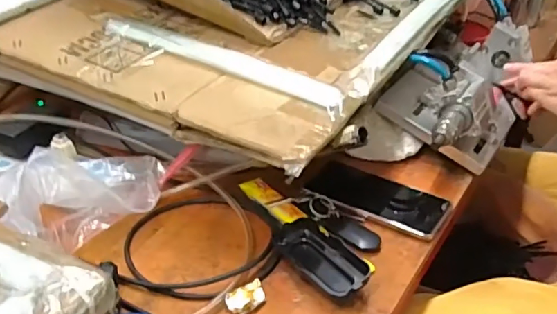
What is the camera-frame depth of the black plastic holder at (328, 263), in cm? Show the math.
Edge pixels: (283, 224), (359, 290)
True size parallel to the image plane ≈ 10.3 cm
Size in the image = √((359 - 283)² + (290 - 224)²) = 101 px
Focal length ≈ 520 px
Distance from the camera = focal length · true size / size in the image = 520 · 10.3 / 101 = 53.0 cm
